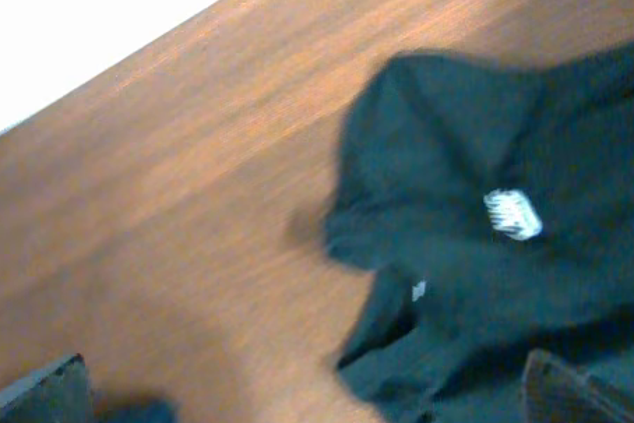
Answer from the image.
| the white chest logo at (511, 214) physical width (centimeters) | 3.0 |
| d(the white chest logo at (511, 214), the dark shirt fabric at (613, 133)) (centimeters) | 9.0 |
| the dark shirt fabric at (613, 133) distance from viewpoint (centimeters) | 31.1 |
